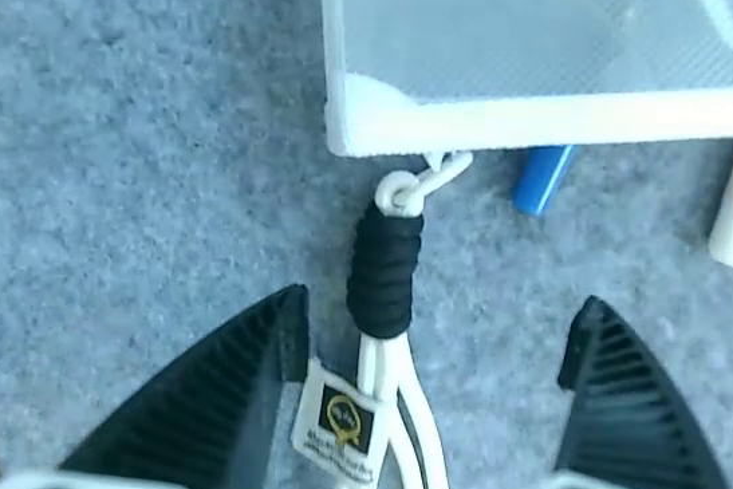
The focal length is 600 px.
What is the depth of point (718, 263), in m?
0.167
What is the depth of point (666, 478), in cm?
7.9
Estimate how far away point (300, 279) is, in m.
0.163
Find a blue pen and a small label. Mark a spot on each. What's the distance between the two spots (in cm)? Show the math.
Blue pen: pixel (547, 164), depth: about 15.0 cm
Small label: pixel (342, 425), depth: about 16.6 cm
Gap across the image: about 8.8 cm
Depth gap = 16.6 - 15.0 = 1.6 cm
Total distance = sqrt(gap across the image^2 + depth gap^2) = sqrt(8.8^2 + 1.6^2) = 8.9 cm
